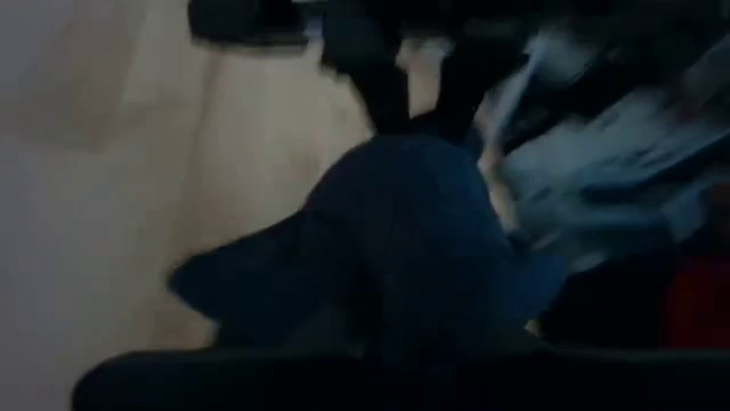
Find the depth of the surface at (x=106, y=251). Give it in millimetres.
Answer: Roughly 194 mm.
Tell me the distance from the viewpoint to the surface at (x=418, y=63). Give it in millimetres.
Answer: The camera is 411 mm from the surface at (x=418, y=63).
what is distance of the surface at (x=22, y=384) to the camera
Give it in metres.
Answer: The depth is 0.160 m.
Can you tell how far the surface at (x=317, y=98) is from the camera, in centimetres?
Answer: Close to 31.2 cm.
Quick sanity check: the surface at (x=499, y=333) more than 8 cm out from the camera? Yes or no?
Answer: No
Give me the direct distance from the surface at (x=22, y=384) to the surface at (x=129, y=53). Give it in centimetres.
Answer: approx 19.4 cm
